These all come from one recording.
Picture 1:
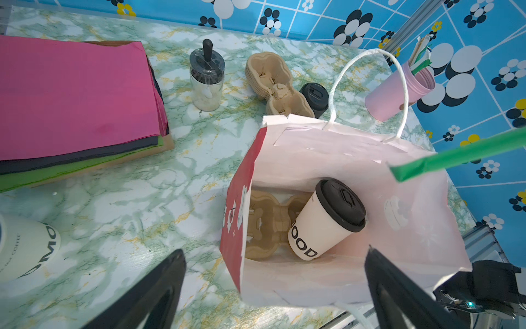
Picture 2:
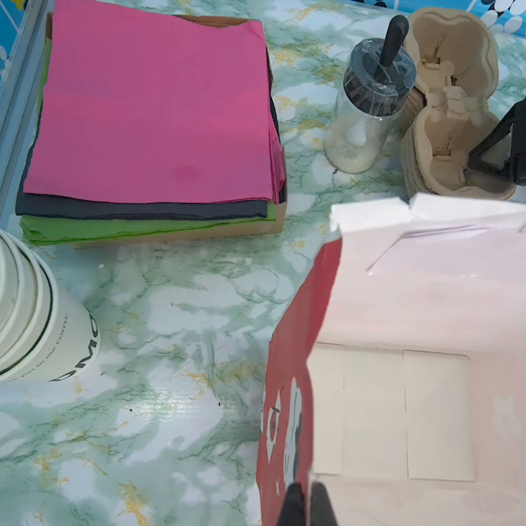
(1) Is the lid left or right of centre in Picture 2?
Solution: right
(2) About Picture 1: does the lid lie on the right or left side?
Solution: right
